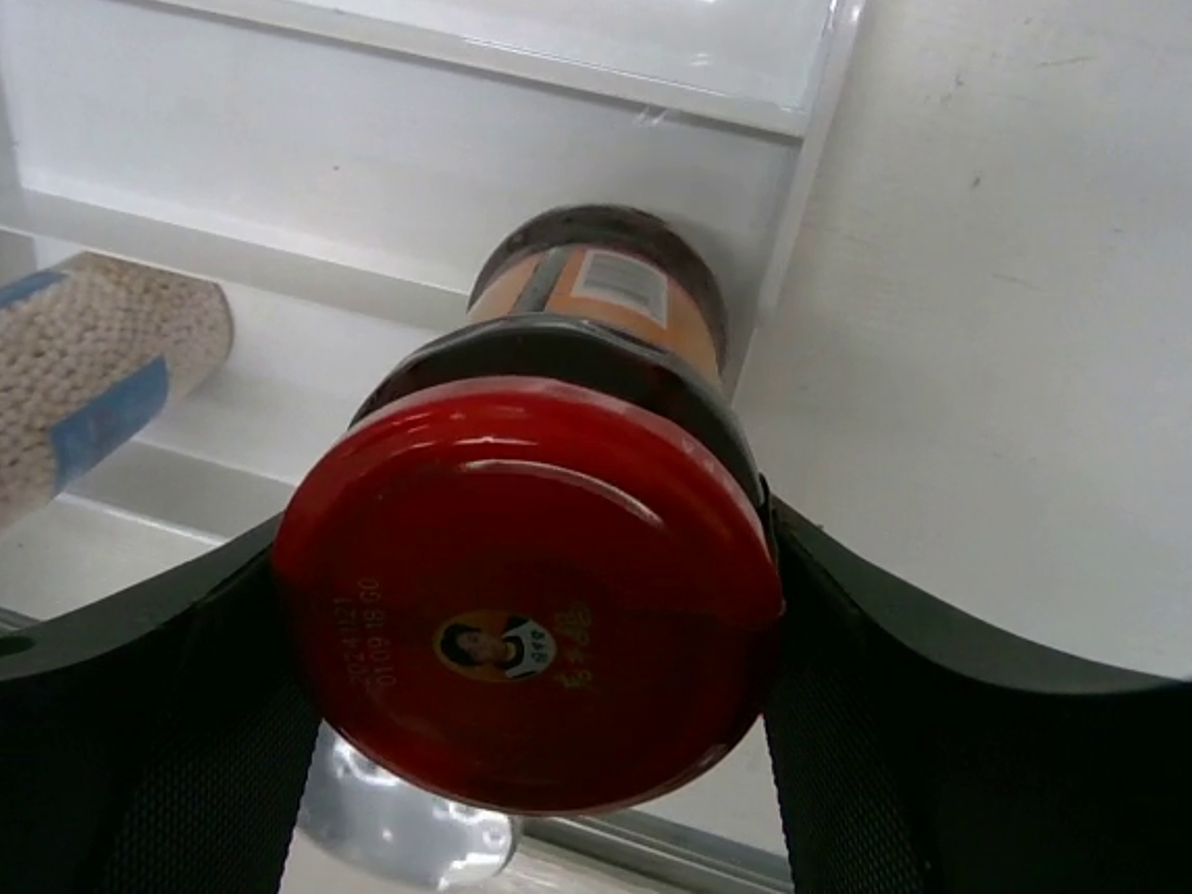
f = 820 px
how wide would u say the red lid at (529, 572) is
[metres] 0.063 metres or so.
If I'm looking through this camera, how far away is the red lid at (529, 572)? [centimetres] The camera is 9.7 centimetres from the red lid at (529, 572).
